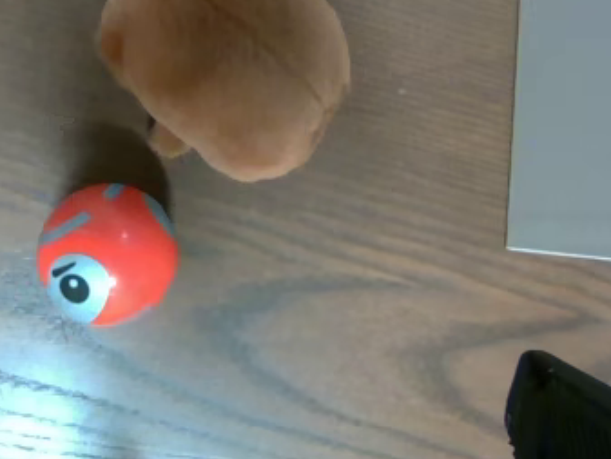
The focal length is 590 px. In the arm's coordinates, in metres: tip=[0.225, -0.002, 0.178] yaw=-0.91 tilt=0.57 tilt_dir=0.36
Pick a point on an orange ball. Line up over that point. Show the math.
Orange ball: pixel (106, 253)
Where the gripper would land: (151, 287)
Error right in the picture ≈ -0.018 m
Error up in the picture ≈ 0.014 m
Picture right, in the arm's axes = (cos(yaw), sin(yaw)) = (cos(-0.91), sin(-0.91)) = (0.614, -0.790)
Picture up, in the arm's axes = (-sin(yaw), cos(yaw)) = (0.790, 0.614)
Move = error right × picture right + error up × picture up = -0.018 × (0.614, -0.790) + 0.014 × (0.790, 0.614) = (0.000, 0.023) m
Goal = tip + move = (0.225, -0.002) + (0.000, 0.023) = (0.225, 0.021) m
Distance to move = √(0.000² + 0.023²) = 0.023 m
Already lined up (within 0.02 m)? 0.023 ≥ 0.02, so no
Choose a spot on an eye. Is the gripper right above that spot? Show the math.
Eye: pixel (78, 274)
Where the gripper would land: (151, 287)
Error right in the picture ≈ -0.029 m
Error up in the picture ≈ 0.006 m
Picture right, in the arm's axes = (cos(yaw), sin(yaw)) = (cos(-0.91), sin(-0.91)) = (0.614, -0.790)
Picture up, in the arm's axes = (-sin(yaw), cos(yaw)) = (0.790, 0.614)
Move = error right × picture right + error up × picture up = -0.029 × (0.614, -0.790) + 0.006 × (0.790, 0.614) = (-0.013, 0.027) m
Goal = tip + move = (0.225, -0.002) + (-0.013, 0.027) = (0.212, 0.025) m
Distance to move = √((-0.013)² + 0.027²) = 0.030 m
Lined up (within 0.02 m)? 0.030 ≥ 0.02, so no
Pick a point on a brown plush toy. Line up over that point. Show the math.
Brown plush toy: pixel (223, 39)
Where the gripper would land: (151, 287)
Error right in the picture ≈ 0.022 m
Error up in the picture ≈ 0.093 m
Picture right, in the arm's axes = (cos(yaw), sin(yaw)) = (cos(-0.91), sin(-0.91)) = (0.614, -0.790)
Picture up, in the arm's axes = (-sin(yaw), cos(yaw)) = (0.790, 0.614)
Move = error right × picture right + error up × picture up = 0.022 × (0.614, -0.790) + 0.093 × (0.790, 0.614) = (0.087, 0.040) m
Goal = tip + move = (0.225, -0.002) + (0.087, 0.040) = (0.312, 0.038) m
Distance to move = √(0.087² + 0.040²) = 0.096 m
Already lined up (within 0.02 m)? 0.096 ≥ 0.02, so no
